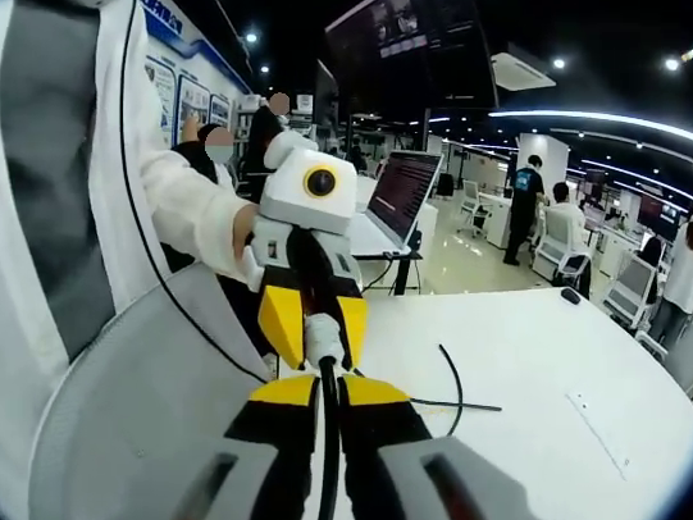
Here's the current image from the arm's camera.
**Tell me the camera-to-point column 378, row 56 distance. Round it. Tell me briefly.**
From the lens, point column 378, row 56 is about 2 feet away.

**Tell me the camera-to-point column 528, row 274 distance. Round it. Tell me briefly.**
From the lens, point column 528, row 274 is about 9 feet away.

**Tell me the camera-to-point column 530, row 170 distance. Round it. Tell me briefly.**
From the lens, point column 530, row 170 is about 9 feet away.

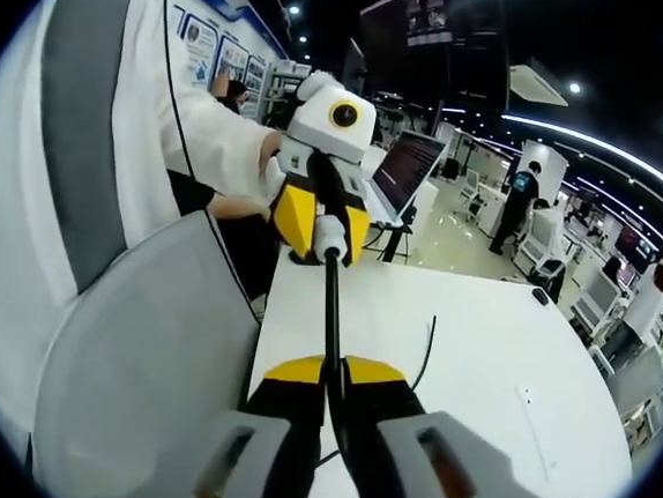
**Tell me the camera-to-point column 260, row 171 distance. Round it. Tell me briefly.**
From the lens, point column 260, row 171 is about 1 foot away.

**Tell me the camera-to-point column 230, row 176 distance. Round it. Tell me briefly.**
From the lens, point column 230, row 176 is about 1 foot away.

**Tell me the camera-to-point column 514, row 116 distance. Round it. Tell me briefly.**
From the lens, point column 514, row 116 is about 12 feet away.

